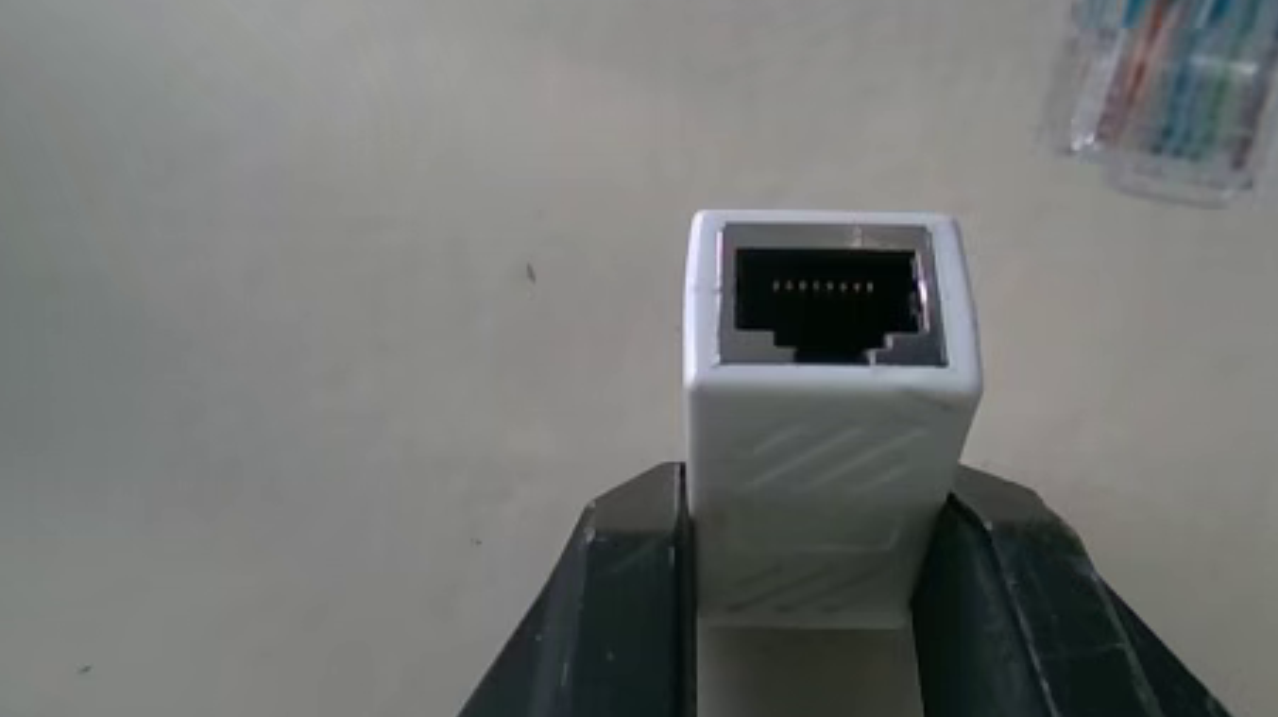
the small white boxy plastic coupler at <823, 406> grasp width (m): 0.020
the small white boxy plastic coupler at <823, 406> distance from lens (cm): 8.0
